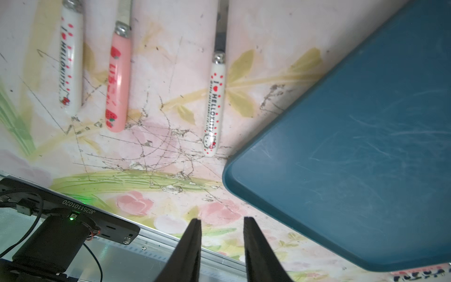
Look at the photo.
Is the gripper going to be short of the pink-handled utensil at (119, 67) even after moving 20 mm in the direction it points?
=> yes
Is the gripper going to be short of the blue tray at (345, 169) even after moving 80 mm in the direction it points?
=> no
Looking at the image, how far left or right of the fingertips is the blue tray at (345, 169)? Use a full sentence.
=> In the left-right direction, the blue tray at (345, 169) is displaced from the claw by 0.119 m right.
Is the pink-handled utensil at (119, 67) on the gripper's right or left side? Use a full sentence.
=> The pink-handled utensil at (119, 67) is positioned to the gripper's left.
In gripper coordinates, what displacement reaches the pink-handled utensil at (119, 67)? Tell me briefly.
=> Move 0.071 m left, 0.080 m up and 0.055 m forward.
